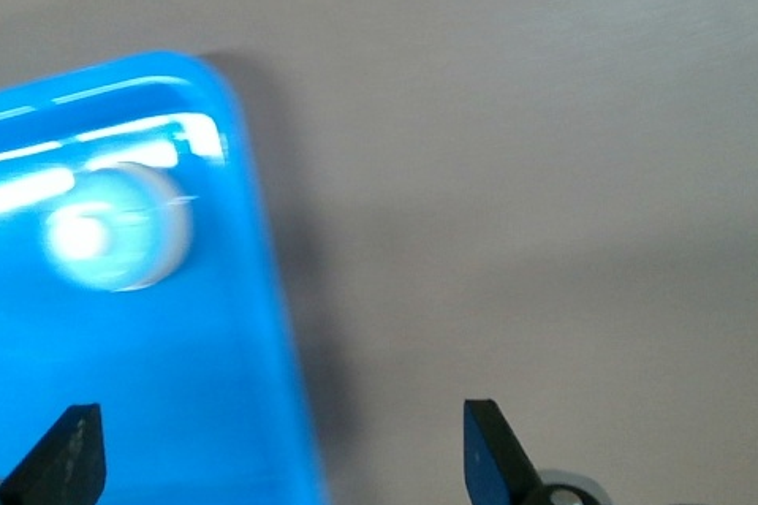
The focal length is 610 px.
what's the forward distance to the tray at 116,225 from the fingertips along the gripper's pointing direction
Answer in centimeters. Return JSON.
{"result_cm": 11.3}
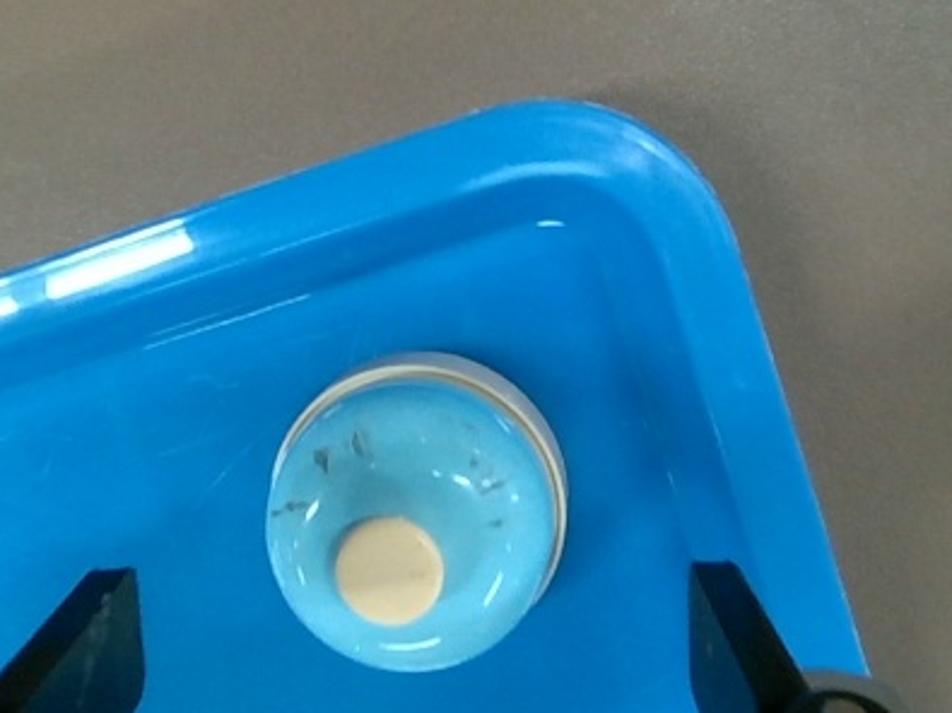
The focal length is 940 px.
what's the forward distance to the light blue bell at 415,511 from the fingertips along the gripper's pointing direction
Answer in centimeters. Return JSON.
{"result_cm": 0.9}
